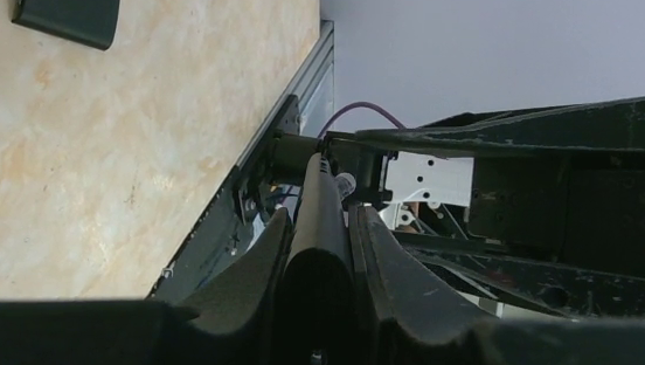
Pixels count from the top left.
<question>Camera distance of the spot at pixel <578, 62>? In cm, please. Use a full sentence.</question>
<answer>Relative to the camera, the spot at pixel <578, 62> sits at a depth of 75.5cm.</answer>
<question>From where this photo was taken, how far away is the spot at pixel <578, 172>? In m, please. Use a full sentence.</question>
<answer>Looking through the camera, the spot at pixel <578, 172> is about 0.203m away.</answer>
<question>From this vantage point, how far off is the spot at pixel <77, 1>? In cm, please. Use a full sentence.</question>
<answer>From the viewpoint of this photo, the spot at pixel <77, 1> is 26.4cm away.</answer>
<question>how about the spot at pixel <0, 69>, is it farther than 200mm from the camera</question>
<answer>yes</answer>
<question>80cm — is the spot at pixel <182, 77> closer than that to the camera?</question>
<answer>yes</answer>
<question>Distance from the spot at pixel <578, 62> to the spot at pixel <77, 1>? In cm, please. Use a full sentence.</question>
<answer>The Euclidean distance from the spot at pixel <77, 1> to the spot at pixel <578, 62> measures 72.3cm.</answer>
